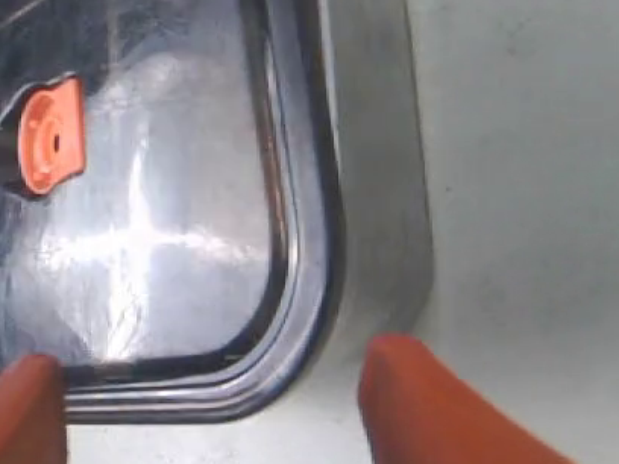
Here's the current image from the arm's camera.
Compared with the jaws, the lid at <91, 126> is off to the left.
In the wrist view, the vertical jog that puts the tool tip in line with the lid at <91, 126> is 0.9 in up.
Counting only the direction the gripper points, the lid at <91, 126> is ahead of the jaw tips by 3.8 in.
